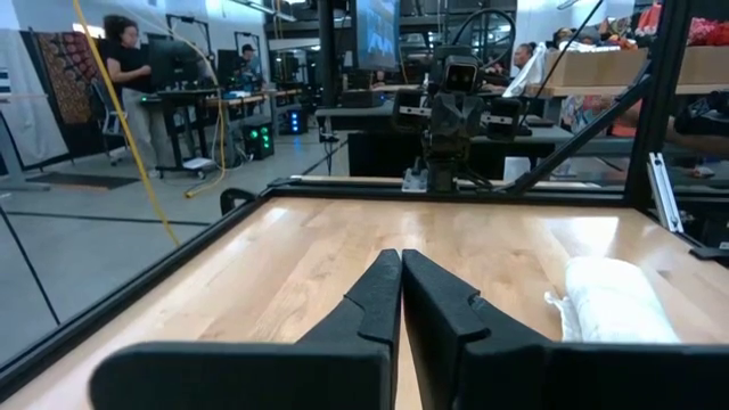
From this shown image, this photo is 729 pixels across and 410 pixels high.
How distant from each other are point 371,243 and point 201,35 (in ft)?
15.587

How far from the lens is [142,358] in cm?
3.5

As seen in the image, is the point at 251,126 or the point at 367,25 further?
the point at 251,126

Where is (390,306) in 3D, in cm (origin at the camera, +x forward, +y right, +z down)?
(7.1, 0.4, 1.9)

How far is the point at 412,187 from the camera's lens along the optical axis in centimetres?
76.8

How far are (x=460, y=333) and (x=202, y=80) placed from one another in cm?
478.3

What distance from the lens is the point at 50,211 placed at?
131.55 inches

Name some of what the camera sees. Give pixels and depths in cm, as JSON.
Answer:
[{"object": "person", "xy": [123, 57], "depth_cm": 339.5}]

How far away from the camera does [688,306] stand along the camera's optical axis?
398 mm

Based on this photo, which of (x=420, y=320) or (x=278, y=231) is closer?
(x=420, y=320)

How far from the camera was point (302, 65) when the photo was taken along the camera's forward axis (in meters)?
5.122

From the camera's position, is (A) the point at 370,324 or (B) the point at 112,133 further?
(B) the point at 112,133

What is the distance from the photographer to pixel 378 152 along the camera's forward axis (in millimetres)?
1496

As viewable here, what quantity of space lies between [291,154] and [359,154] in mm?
3860

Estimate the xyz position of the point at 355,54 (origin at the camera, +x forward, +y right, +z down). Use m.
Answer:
(1.041, -0.033, -0.439)

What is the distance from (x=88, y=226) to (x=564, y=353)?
3743 millimetres

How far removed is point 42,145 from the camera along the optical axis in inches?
162.93

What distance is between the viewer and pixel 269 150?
506.3 centimetres
